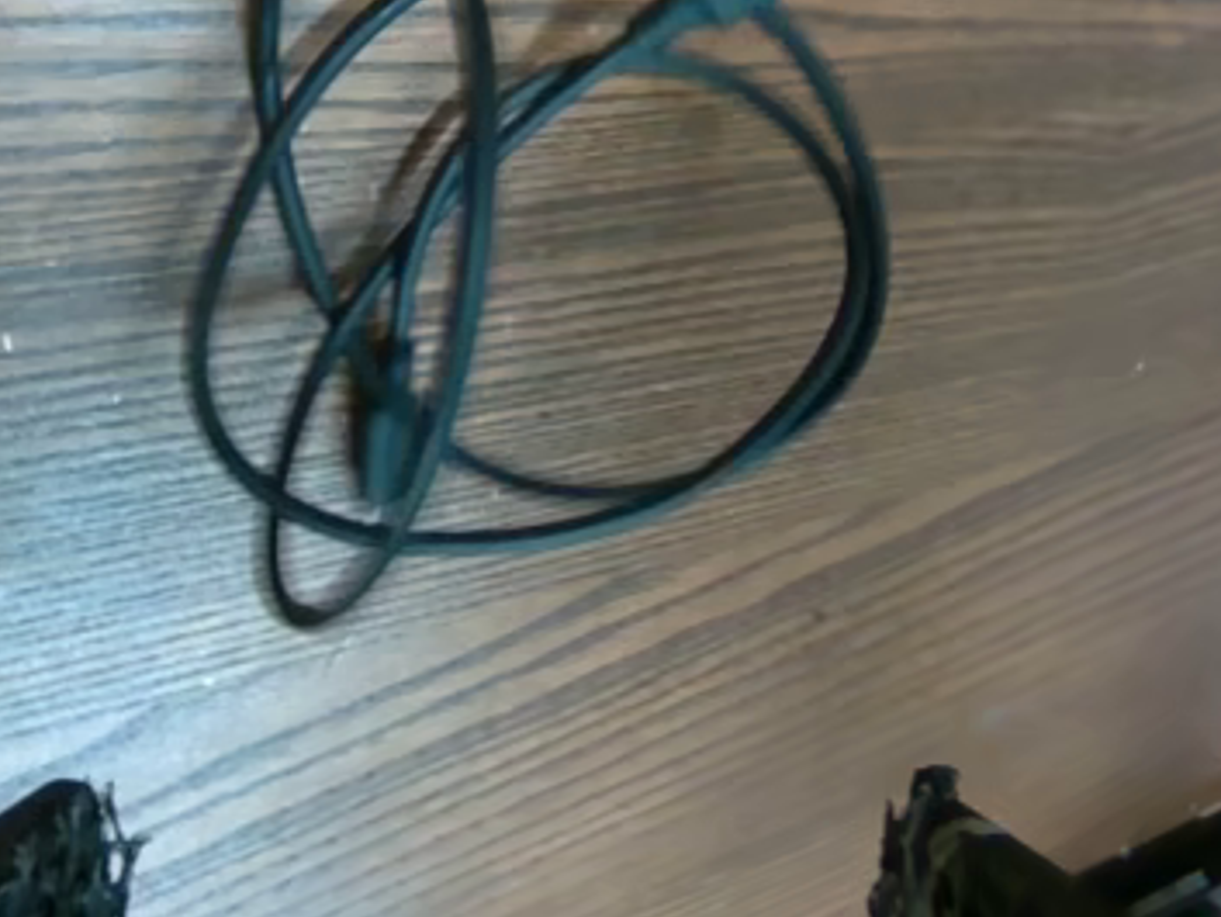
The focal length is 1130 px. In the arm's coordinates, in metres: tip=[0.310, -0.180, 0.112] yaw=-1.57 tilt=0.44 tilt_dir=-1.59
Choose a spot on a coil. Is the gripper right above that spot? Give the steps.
Coil: pixel (513, 278)
Going straight down, the gripper lands at: (210, 353)
Offset right in the image ≈ 0.057 m
Offset up in the image ≈ 0.005 m
Image right, in the arm's axes = (cos(yaw), sin(yaw)) = (cos(-1.57), sin(-1.57)) = (0.001, -1.000)
Image up, in the arm's axes = (-sin(yaw), cos(yaw)) = (1.000, 0.001)
Move = offset right · image right + offset up · image up = 0.057 · (0.001, -1.000) + 0.005 · (1.000, 0.001) = (0.005, -0.057) m
Target = tip + move = (0.310, -0.180) + (0.005, -0.057) = (0.315, -0.237) m
Distance to move = √(0.005² + (-0.057)²) = 0.057 m
Lined up (within 0.02 m)? 0.057 ≥ 0.02, so no
